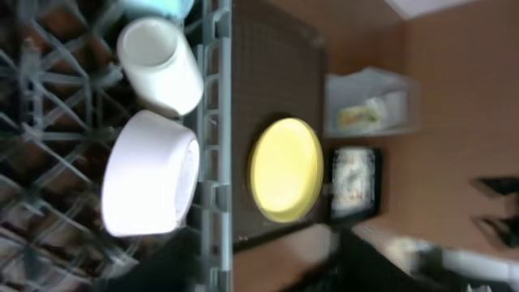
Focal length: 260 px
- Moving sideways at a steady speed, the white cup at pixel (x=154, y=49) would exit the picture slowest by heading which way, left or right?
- Right
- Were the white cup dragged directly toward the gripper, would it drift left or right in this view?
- Right
